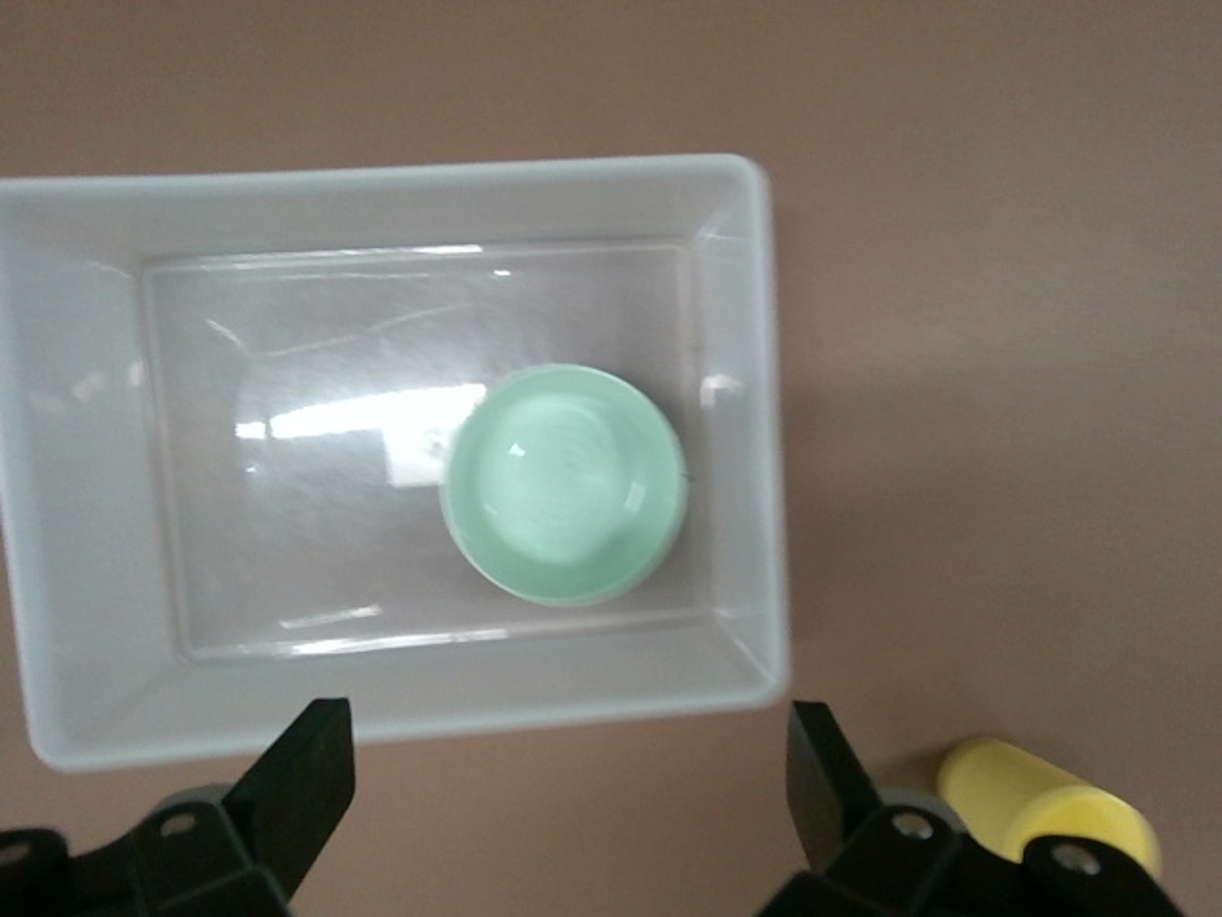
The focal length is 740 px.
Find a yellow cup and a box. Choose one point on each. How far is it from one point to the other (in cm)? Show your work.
Yellow cup: at (1007, 793), depth ≈ 38.8 cm
Box: at (249, 362), depth ≈ 39.4 cm
Gap across the image ≈ 46.4 cm
Depth gap = 39.4 - 38.8 = 0.6 cm
Straight-line distance = √(gap across the image² + depth gap²) = √(46.4² + 0.6²) = 46.4 cm
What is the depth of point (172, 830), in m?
0.103
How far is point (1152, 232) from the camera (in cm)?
43.7
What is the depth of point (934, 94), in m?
0.419
